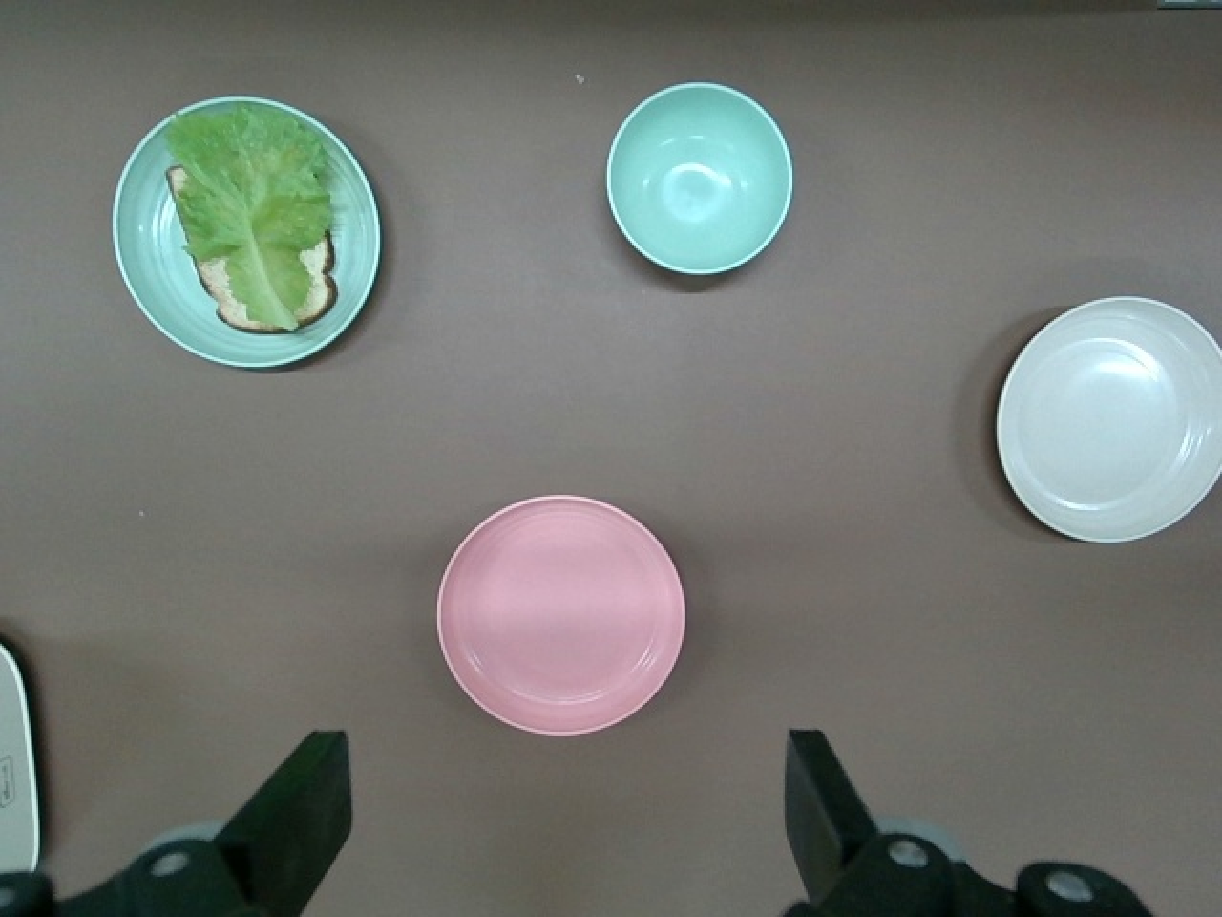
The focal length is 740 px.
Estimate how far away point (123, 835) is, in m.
0.629
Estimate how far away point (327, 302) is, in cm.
57.1
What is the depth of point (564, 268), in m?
0.586
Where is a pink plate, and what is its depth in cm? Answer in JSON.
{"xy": [558, 614], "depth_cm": 61.4}
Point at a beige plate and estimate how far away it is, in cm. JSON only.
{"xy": [1112, 419], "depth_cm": 59.6}
